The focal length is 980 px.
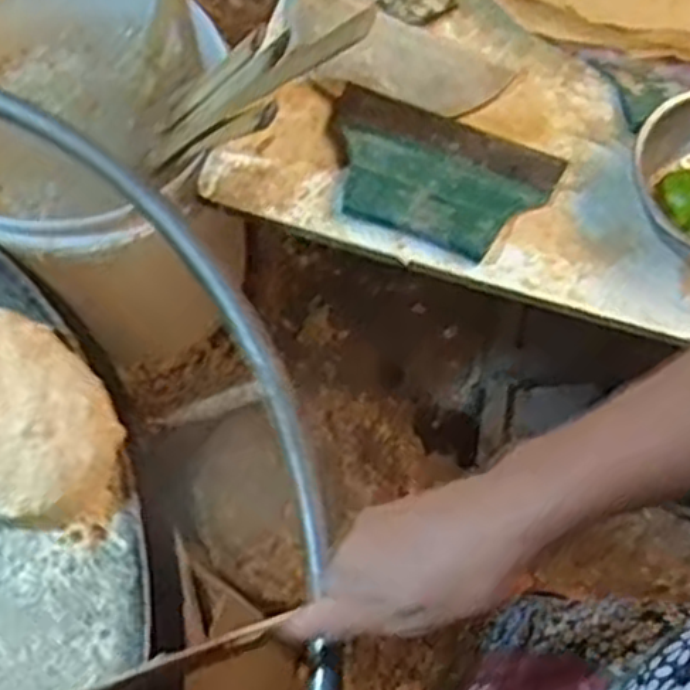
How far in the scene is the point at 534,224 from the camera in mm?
803

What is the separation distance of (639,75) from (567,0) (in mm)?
93

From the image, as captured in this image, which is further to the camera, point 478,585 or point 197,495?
point 197,495

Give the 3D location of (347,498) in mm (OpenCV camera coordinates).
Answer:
(4, 182, 1158)

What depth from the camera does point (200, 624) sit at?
79.5 centimetres

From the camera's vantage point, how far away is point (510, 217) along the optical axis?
0.805m

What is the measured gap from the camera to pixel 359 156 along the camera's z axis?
2.664ft

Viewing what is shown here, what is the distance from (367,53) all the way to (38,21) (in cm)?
32.5

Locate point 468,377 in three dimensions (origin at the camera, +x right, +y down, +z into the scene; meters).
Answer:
(0.190, 0.050, 1.487)

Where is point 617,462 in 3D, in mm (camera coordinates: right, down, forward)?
(118, 51, 414)

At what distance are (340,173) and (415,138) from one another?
0.071 meters

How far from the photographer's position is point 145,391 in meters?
1.089

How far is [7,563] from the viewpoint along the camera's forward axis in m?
0.516

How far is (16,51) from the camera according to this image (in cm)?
96.0

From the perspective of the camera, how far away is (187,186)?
83.0cm

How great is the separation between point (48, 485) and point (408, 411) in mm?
986

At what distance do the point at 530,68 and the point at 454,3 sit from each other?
100 mm

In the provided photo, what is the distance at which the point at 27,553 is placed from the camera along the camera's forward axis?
51.9 centimetres

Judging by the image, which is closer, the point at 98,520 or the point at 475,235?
the point at 98,520

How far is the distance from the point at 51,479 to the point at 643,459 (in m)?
0.287

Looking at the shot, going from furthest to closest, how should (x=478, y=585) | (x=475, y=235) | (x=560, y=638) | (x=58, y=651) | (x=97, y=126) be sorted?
(x=97, y=126)
(x=475, y=235)
(x=560, y=638)
(x=58, y=651)
(x=478, y=585)

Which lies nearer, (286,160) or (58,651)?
(58,651)

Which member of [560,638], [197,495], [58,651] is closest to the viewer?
[58,651]
